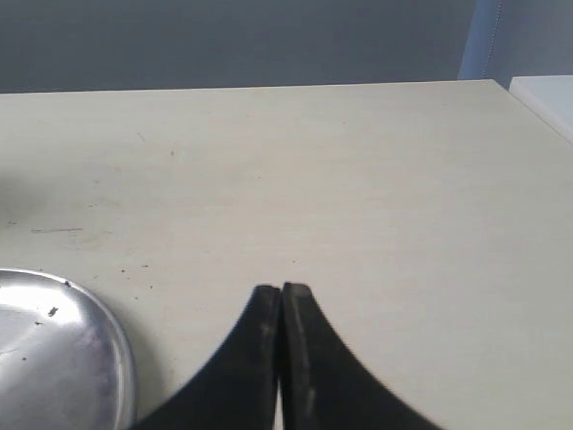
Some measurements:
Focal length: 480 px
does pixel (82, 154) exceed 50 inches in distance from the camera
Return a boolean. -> False
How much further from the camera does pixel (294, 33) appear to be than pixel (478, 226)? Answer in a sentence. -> The gap is 14.8 inches.
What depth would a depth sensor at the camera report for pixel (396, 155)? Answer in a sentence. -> Its depth is about 20.7 inches.
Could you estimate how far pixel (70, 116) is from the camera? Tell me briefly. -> Maybe 23.4 inches.
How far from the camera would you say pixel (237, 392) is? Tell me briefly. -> 2.9 inches or so.
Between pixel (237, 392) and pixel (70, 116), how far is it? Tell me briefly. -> Straight line: 23.7 inches.
